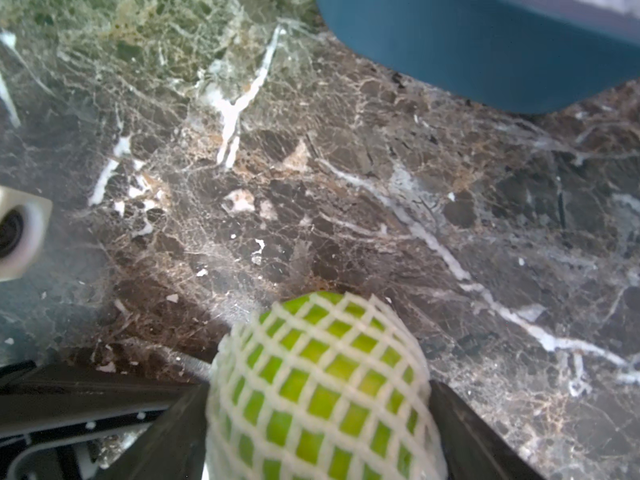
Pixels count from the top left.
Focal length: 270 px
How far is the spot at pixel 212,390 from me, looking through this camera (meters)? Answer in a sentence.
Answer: Relative to the camera, the spot at pixel 212,390 sits at a depth of 0.090 m.
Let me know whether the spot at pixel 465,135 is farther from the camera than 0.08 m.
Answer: Yes
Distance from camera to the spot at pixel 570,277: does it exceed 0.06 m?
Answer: Yes
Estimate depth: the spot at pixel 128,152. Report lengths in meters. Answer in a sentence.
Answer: The spot at pixel 128,152 lies at roughly 0.138 m from the camera.
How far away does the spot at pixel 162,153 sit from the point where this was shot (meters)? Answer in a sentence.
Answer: The distance from the camera to the spot at pixel 162,153 is 0.138 m.
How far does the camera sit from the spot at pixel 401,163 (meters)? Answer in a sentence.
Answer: The distance from the camera to the spot at pixel 401,163 comes out to 0.137 m.
